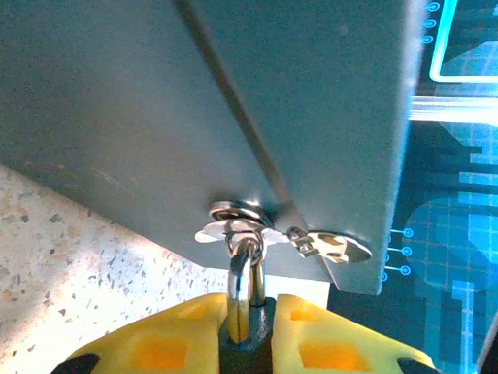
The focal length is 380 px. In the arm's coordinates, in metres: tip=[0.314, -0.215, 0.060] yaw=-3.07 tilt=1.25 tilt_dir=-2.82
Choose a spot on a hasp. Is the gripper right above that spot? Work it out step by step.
Hasp: at (240, 221)
Where the gripper would land: (84, 280)
Offset right in the picture ~ -0.002 m
Offset up in the picture ~ 0.025 m
Picture right, in the arm's axes = (cos(yaw), sin(yaw)) = (cos(-3.07), sin(-3.07)) = (-0.997, -0.072)
Picture up, in the arm's axes = (-sin(yaw), cos(yaw)) = (0.072, -0.997)
Move = offset right * picture right + offset up * picture up = -0.002 * (-0.997, -0.072) + 0.025 * (0.072, -0.997) = (0.004, -0.025) m
Goal = tip + move = (0.314, -0.215) + (0.004, -0.025) = (0.318, -0.240) m
Length of the move = sqrt(0.004**2 + (-0.025)**2) = 0.025 m
Lined up (within 0.02 m)? 0.025 >= 0.02, so no
